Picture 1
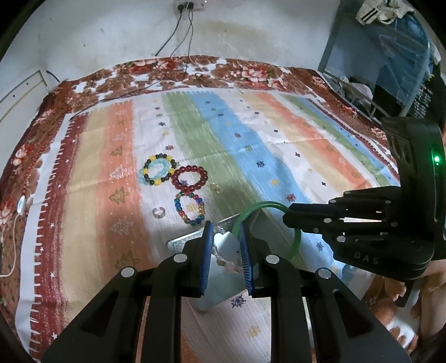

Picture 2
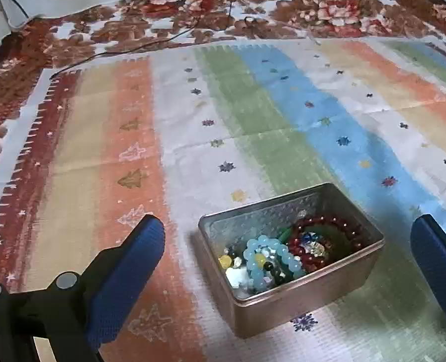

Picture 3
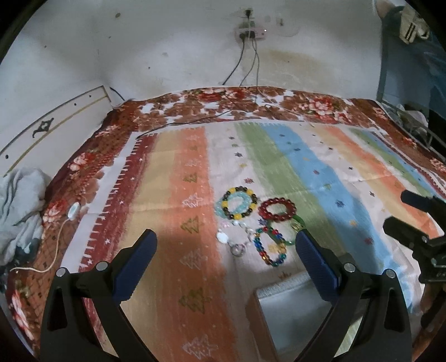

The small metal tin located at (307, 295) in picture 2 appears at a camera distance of 23 centimetres.
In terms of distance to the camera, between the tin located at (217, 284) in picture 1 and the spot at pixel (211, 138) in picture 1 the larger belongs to the spot at pixel (211, 138) in picture 1.
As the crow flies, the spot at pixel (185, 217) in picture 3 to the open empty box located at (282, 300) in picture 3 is 22 centimetres.
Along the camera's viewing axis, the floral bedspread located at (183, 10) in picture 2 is 97 centimetres out.
